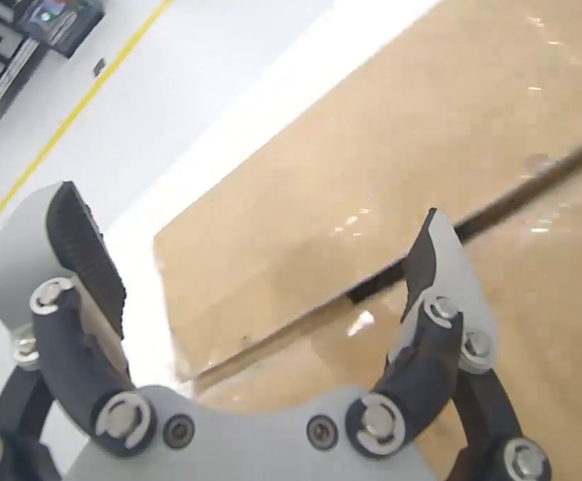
the spot at 232,87 depth	138cm.
direct distance the spot at 476,166–the spot at 247,168	14cm.
distance from camera to the spot at 476,166	17cm.
the spot at 265,35 depth (from camera)	135cm.
the spot at 247,168 depth from viewpoint	23cm.
viewer distance to the spot at 290,199	22cm.
depth reading for the spot at 382,68	20cm.
